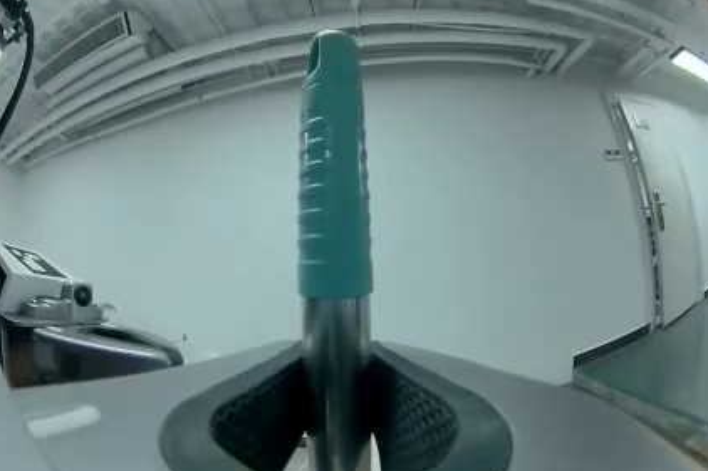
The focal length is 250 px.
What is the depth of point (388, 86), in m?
1.635
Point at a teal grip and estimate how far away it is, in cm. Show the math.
Position in the image: (333, 176)
Endpoints: (301, 165), (366, 165)
Apparent size = 366 - 301 = 65 px
Actual size ~ 2.3 cm
Depth = focal length * actual size / apparent size = 250 * 2.3 / 65 = 8.8 cm
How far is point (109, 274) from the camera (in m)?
1.538
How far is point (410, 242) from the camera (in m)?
1.431
